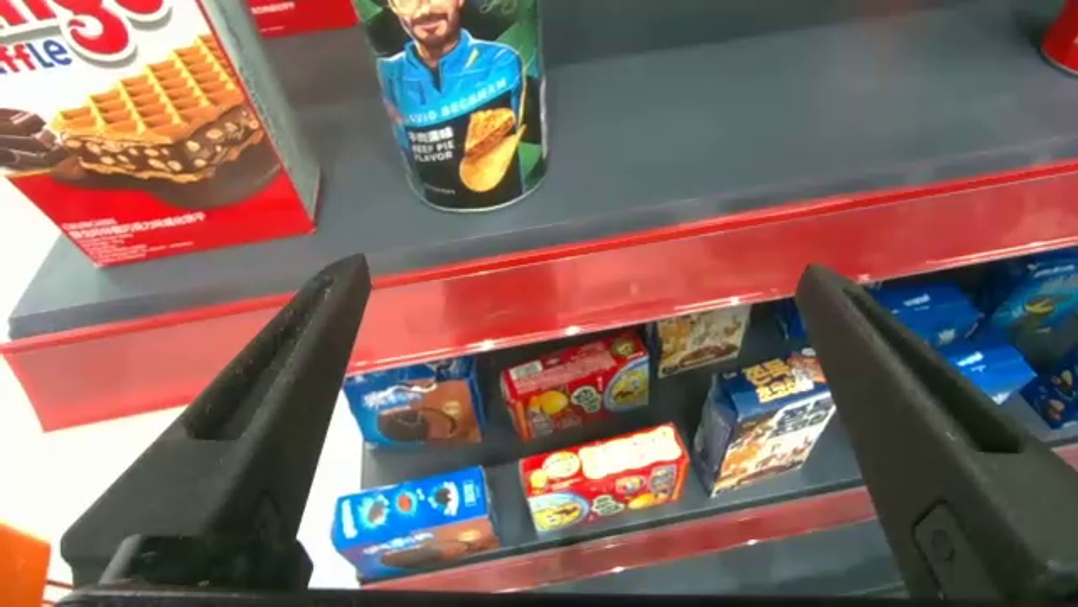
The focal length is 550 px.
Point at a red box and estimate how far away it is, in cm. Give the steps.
Position in the image: (608, 478)
Edge pixels: (528, 497), (688, 458)
Size in pixels = sqrt((688 - 528)^2 + (497 - 458)^2) = 165 px
Real size ≈ 14.1 cm
Distance = focal length * real size / size in pixels = 550 * 14.1 / 165 = 47.0 cm
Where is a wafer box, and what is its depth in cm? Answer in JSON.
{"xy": [155, 152], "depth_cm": 19.3}
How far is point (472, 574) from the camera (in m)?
0.51
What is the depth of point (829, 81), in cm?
27.9
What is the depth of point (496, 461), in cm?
56.3
